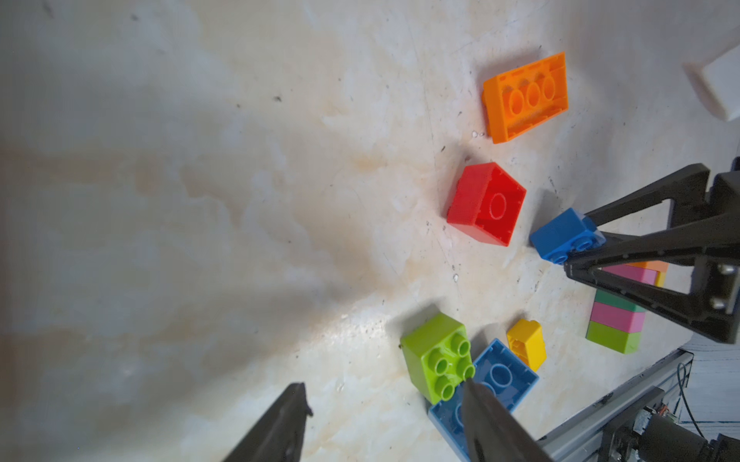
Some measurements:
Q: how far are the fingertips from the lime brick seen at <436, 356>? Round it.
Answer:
5 cm.
